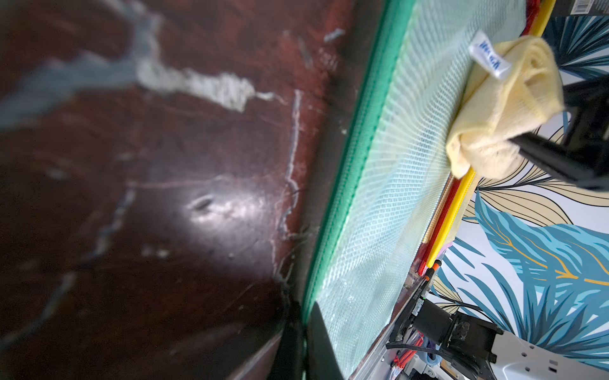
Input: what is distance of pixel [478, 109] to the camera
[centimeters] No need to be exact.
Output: 14
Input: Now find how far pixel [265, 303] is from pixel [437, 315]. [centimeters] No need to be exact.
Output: 49
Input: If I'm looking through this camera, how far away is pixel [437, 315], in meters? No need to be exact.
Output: 0.43
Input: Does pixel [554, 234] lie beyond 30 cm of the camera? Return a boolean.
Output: True
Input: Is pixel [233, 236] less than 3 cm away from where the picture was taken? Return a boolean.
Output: False
